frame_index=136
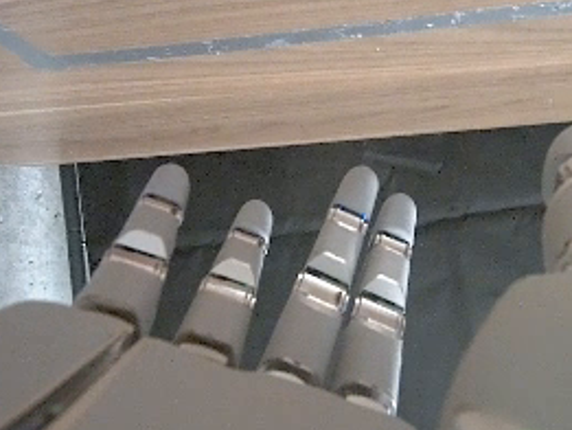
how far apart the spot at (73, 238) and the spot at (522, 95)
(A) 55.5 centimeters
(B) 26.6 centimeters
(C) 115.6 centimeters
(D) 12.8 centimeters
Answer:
A
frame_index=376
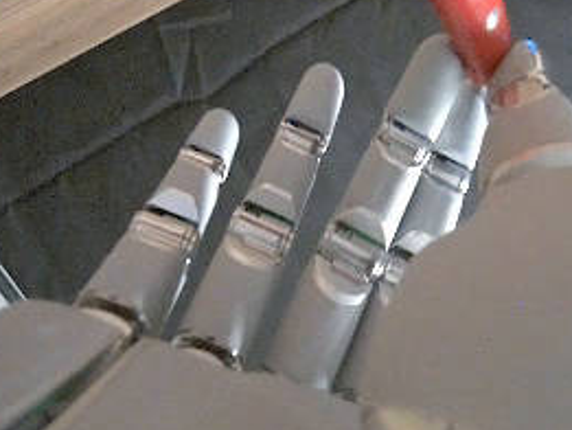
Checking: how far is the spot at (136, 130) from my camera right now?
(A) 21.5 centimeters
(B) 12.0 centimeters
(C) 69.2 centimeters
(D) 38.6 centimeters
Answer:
C
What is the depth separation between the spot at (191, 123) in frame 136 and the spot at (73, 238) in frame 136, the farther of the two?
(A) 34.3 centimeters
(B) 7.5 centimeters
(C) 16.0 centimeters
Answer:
C
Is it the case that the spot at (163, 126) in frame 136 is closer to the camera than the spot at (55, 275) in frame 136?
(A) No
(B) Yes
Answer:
B
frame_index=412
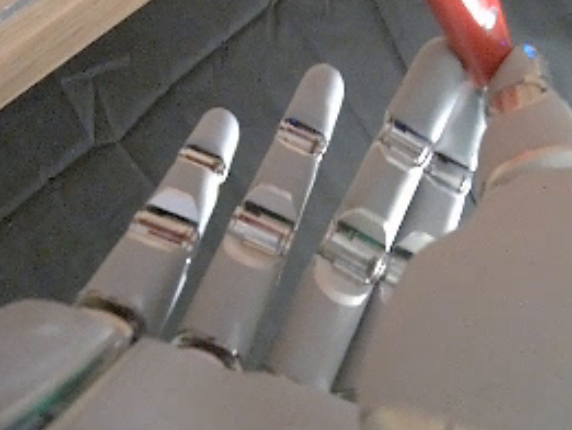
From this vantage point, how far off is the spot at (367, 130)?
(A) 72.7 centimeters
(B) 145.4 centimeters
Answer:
A
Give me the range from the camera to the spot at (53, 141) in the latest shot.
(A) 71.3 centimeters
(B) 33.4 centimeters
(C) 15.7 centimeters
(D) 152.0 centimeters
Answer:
A
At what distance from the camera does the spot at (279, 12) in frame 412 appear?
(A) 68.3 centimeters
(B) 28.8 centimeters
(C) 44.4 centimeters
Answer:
A
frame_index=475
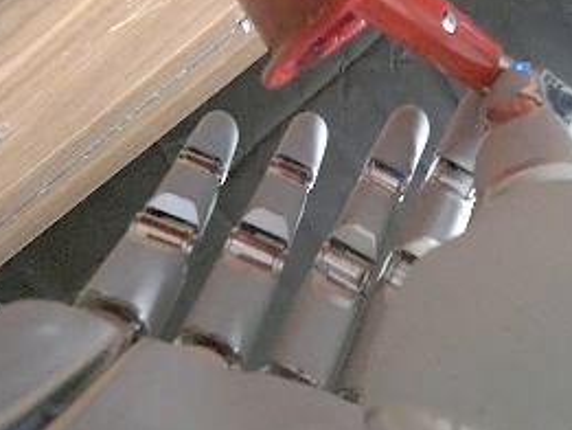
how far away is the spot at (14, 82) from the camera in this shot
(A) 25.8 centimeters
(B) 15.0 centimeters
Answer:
A
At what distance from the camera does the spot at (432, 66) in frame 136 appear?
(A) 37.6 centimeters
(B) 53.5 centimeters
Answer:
A
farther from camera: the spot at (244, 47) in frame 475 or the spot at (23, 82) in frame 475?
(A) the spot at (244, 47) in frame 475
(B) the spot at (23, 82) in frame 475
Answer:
A
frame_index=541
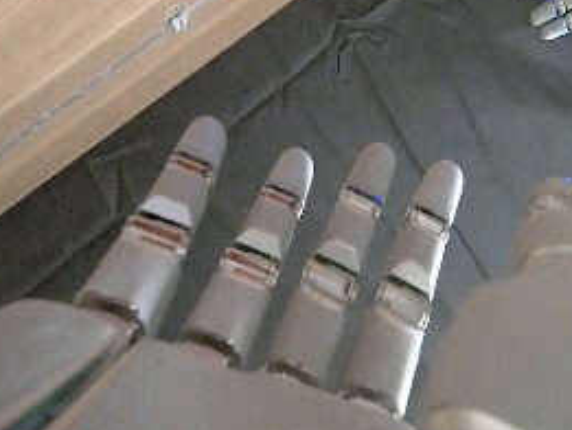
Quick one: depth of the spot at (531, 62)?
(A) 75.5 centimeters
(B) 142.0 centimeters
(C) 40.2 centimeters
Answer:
A
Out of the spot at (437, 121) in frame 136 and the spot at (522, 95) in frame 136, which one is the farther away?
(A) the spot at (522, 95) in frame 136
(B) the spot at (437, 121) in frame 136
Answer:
B
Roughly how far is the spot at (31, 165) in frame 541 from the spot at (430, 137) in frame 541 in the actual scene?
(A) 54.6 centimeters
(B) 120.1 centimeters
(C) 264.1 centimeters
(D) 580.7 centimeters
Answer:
A
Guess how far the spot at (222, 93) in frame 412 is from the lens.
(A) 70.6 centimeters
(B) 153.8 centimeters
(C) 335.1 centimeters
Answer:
A
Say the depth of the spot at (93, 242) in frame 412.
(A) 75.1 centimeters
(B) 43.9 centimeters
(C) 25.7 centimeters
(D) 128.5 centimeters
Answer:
A
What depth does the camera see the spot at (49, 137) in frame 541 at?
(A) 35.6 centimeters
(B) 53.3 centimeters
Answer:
B
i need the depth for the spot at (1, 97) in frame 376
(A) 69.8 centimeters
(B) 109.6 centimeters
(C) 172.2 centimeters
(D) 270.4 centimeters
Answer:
A
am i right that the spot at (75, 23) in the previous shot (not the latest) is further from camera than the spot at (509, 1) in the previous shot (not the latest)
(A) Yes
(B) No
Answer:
B
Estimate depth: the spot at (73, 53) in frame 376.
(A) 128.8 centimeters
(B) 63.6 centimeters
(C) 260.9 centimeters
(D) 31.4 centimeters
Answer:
B
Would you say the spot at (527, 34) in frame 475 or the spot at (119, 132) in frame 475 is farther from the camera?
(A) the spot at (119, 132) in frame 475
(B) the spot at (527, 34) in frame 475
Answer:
B
